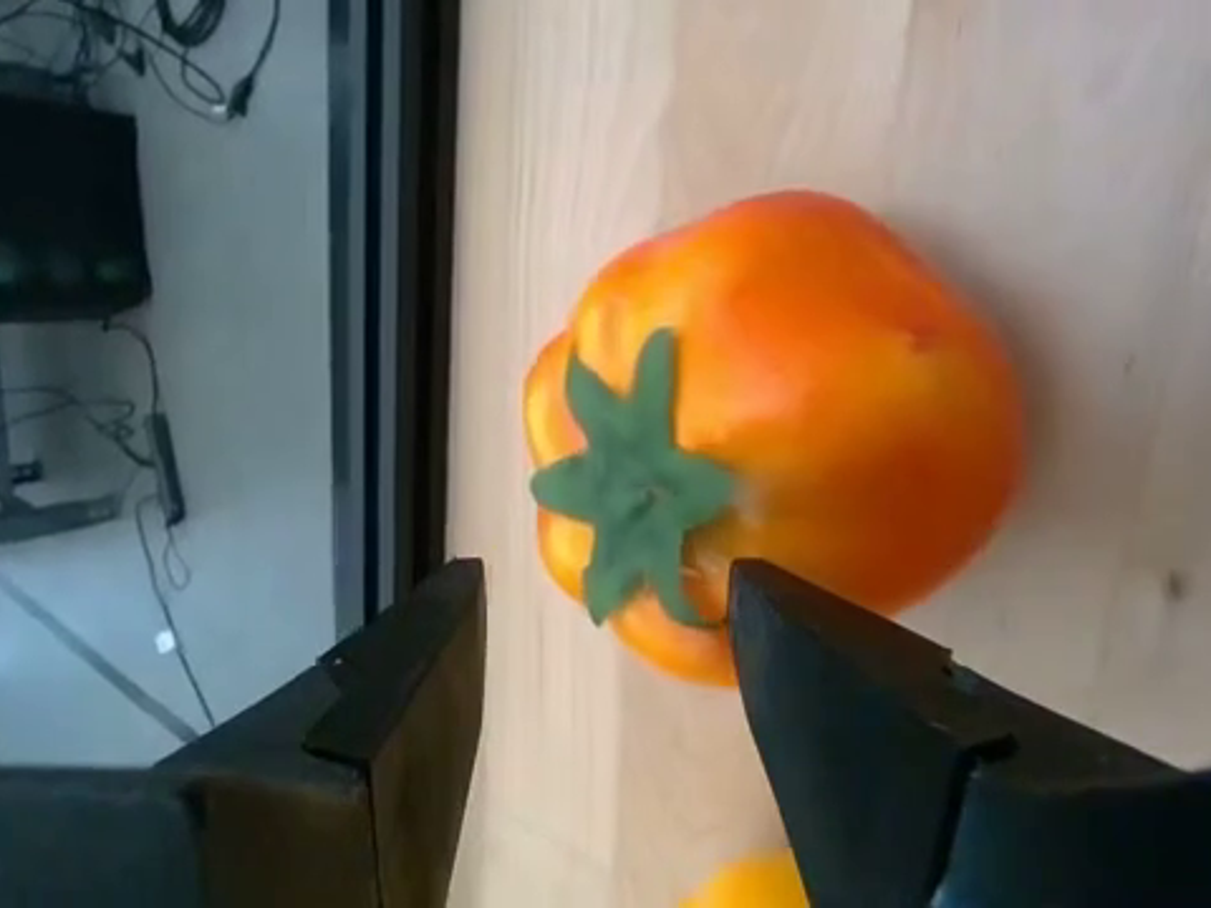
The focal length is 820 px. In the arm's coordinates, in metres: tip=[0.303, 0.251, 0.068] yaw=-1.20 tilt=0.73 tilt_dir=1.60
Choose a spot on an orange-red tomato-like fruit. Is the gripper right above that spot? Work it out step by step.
Orange-red tomato-like fruit: at (848, 389)
Where the gripper would land: (678, 580)
Offset right in the image ≈ 0.021 m
Offset up in the image ≈ 0.028 m
Image right, in the arm's axes = (cos(yaw), sin(yaw)) = (cos(-1.20), sin(-1.20)) = (0.362, -0.932)
Image up, in the arm's axes = (-sin(yaw), cos(yaw)) = (0.932, 0.362)
Move = offset right × image right + offset up × image up = 0.021 × (0.362, -0.932) + 0.028 × (0.932, 0.362) = (0.034, -0.009) m
Goal = tip + move = (0.303, 0.251) + (0.034, -0.009) = (0.337, 0.242) m
Length of the move = √(0.034² + (-0.009)²) = 0.035 m
Lined up (within 0.02 m)? 0.035 ≥ 0.02, so no
